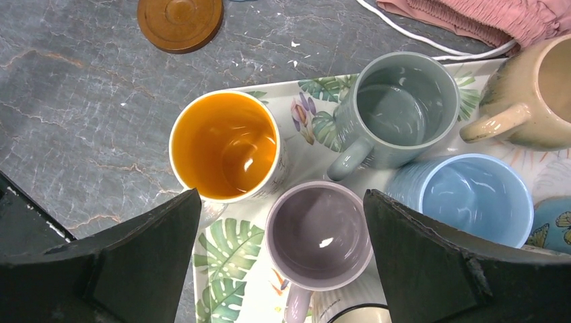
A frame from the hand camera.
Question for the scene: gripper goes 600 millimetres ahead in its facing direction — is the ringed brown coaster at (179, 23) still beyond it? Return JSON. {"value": false}
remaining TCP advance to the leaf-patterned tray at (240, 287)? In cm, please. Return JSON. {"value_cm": 1.5}
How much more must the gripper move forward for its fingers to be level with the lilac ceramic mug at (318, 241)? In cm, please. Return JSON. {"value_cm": 5.3}
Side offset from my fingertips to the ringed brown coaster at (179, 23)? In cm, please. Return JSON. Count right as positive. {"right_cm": -13.0}
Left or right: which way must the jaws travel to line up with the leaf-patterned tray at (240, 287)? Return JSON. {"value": "left"}
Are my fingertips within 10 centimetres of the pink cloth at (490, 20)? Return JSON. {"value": false}
